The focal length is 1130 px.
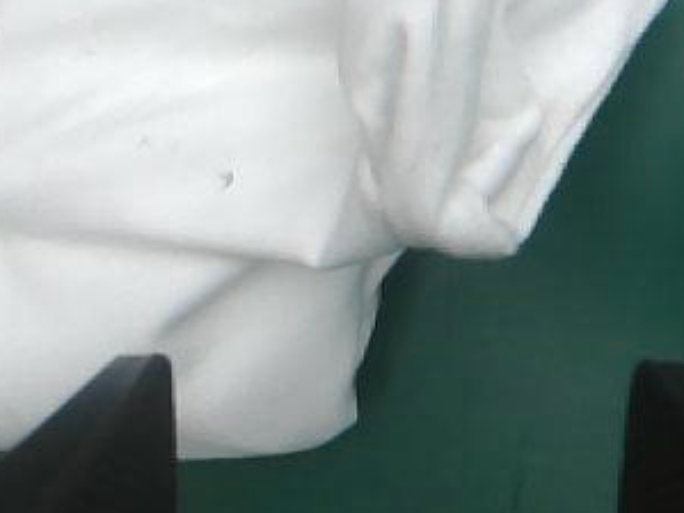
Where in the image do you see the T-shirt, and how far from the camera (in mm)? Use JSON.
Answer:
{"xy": [435, 58], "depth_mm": 161}

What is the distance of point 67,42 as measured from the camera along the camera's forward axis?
21.9 centimetres

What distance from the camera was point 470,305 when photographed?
246 mm

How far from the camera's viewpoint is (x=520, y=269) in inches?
9.50

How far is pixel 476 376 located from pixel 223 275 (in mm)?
67

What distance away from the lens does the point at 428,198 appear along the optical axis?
0.547 feet

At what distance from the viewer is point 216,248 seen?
20.5 cm

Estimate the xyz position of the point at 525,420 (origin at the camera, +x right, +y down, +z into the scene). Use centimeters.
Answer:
(3.9, 3.5, 24.5)

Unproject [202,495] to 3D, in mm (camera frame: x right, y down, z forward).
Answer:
(-32, 55, 274)

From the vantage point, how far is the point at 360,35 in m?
0.167

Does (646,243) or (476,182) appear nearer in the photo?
(476,182)

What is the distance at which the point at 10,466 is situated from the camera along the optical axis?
0.318 ft

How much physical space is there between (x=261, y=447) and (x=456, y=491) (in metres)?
0.045

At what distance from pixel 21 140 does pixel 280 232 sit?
6.0 cm

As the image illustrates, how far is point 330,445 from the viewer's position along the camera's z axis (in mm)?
262

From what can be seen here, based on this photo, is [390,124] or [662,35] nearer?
[390,124]

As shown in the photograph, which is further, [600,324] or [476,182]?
[600,324]
